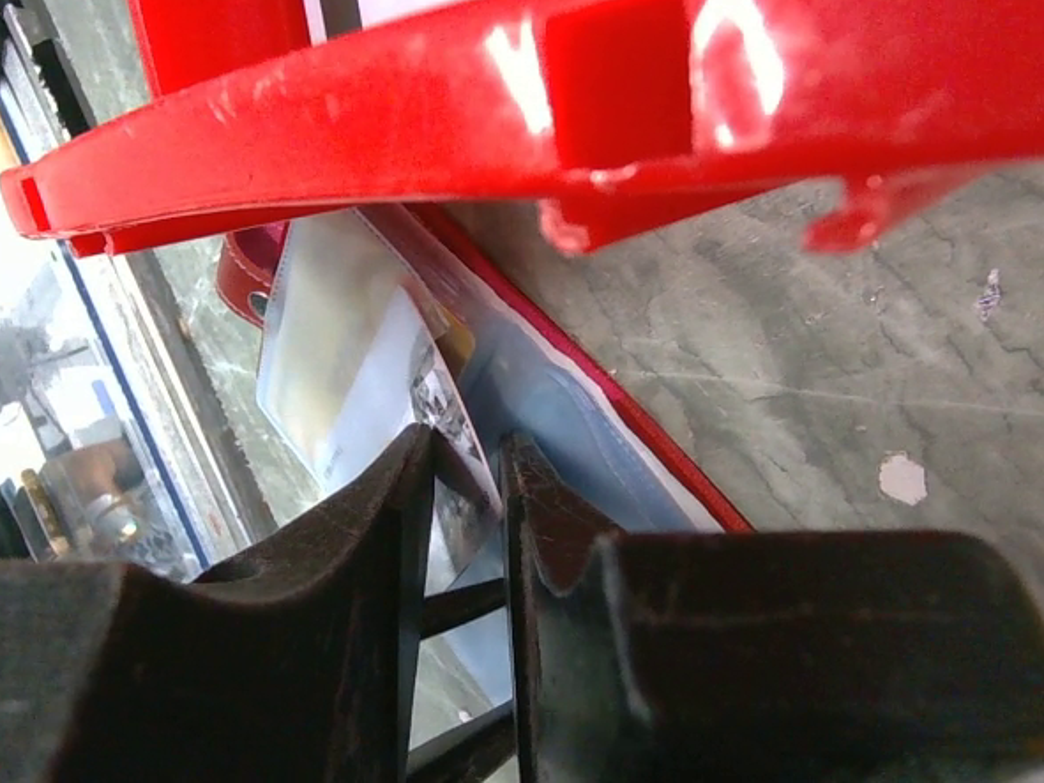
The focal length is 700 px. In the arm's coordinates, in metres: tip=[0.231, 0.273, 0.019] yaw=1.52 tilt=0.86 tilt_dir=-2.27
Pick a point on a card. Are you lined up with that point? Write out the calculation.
Card: at (380, 395)
Where the gripper would land if lowered straight down: (481, 432)
Offset right in the image ≈ -0.028 m
Offset up in the image ≈ 0.002 m
Image right, in the arm's axes = (cos(yaw), sin(yaw)) = (cos(1.52), sin(1.52)) = (0.051, 0.999)
Image up, in the arm's axes = (-sin(yaw), cos(yaw)) = (-0.999, 0.051)
Move = offset right × image right + offset up × image up = -0.028 × (0.051, 0.999) + 0.002 × (-0.999, 0.051) = (-0.003, -0.028) m
Goal = tip + move = (0.231, 0.273) + (-0.003, -0.028) = (0.228, 0.245) m
Distance to move = √((-0.003)² + (-0.028)²) = 0.028 m
Lined up (within 0.02 m)? 0.028 ≥ 0.02, so no
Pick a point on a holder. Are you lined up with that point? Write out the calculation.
Holder: at (589, 421)
Where the gripper would land if lowered straight down: (481, 432)
Offset right in the image ≈ 0.024 m
Offset up in the image ≈ 0.010 m
Image right, in the arm's axes = (cos(yaw), sin(yaw)) = (cos(1.52), sin(1.52)) = (0.051, 0.999)
Image up, in the arm's axes = (-sin(yaw), cos(yaw)) = (-0.999, 0.051)
Move = offset right × image right + offset up × image up = 0.024 × (0.051, 0.999) + 0.010 × (-0.999, 0.051) = (-0.009, 0.024) m
Goal = tip + move = (0.231, 0.273) + (-0.009, 0.024) = (0.222, 0.297) m
Distance to move = √((-0.009)² + 0.024²) = 0.026 m
Lined up (within 0.02 m)? 0.026 ≥ 0.02, so no
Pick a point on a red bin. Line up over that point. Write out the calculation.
Red bin: at (447, 94)
Where the gripper would land if lowered straight down: (481, 432)
Offset right in the image ≈ 0.063 m, after correcting for the viewing angle (in raw pixels, the point is left of the landing spot)
Offset up in the image ≈ 0.073 m
Image right, in the arm's axes = (cos(yaw), sin(yaw)) = (cos(1.52), sin(1.52)) = (0.051, 0.999)
Image up, in the arm's axes = (-sin(yaw), cos(yaw)) = (-0.999, 0.051)
Move = offset right × image right + offset up × image up = 0.063 × (0.051, 0.999) + 0.073 × (-0.999, 0.051) = (-0.070, 0.067) m
Goal = tip + move = (0.231, 0.273) + (-0.070, 0.067) = (0.161, 0.340) m
Distance to move = √((-0.070)² + 0.067²) = 0.097 m
Lined up before moving (within 0.02 m)? 0.097 ≥ 0.02, so no
